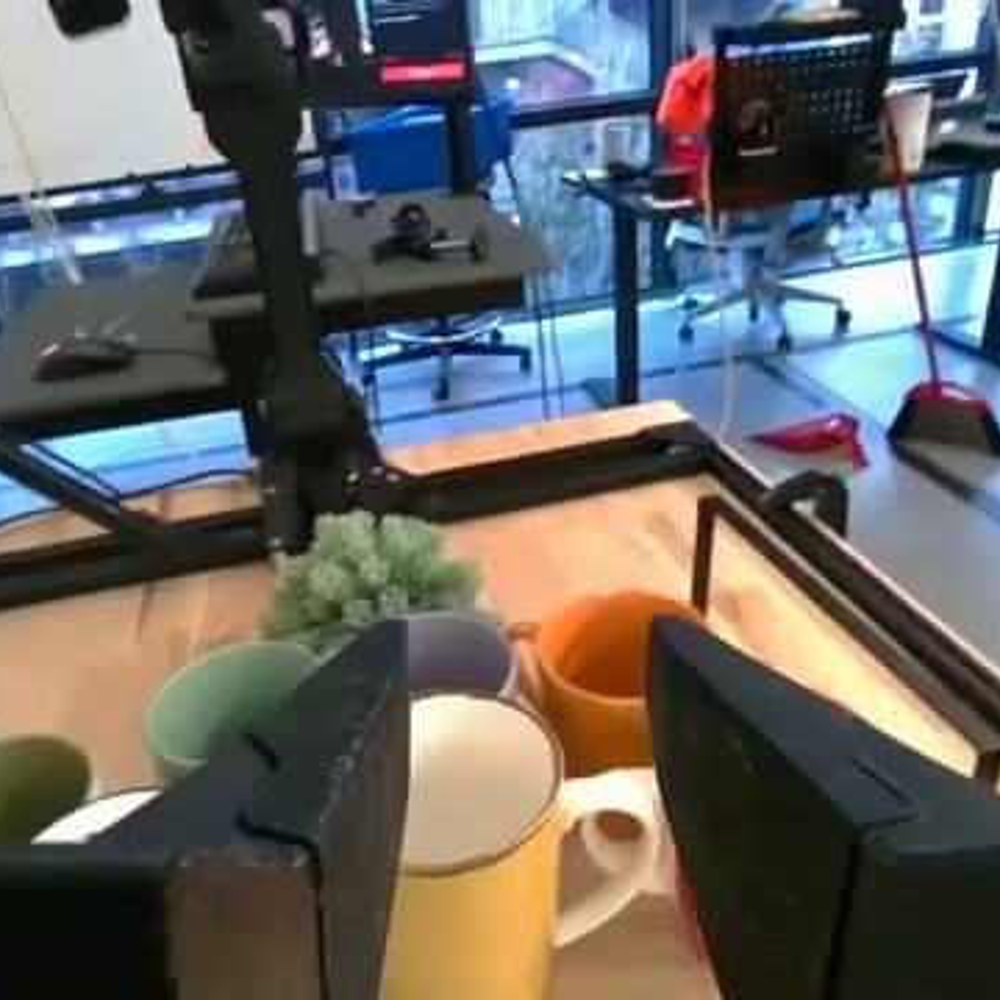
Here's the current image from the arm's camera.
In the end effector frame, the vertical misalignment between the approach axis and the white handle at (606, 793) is 17.8 cm down.
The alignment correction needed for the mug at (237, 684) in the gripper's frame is 11.7 cm left and 18.9 cm down.
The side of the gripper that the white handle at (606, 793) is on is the right.
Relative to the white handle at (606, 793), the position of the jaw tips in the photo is higher.
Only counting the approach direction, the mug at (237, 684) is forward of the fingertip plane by 29.7 cm.
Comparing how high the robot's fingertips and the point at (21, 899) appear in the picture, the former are higher.
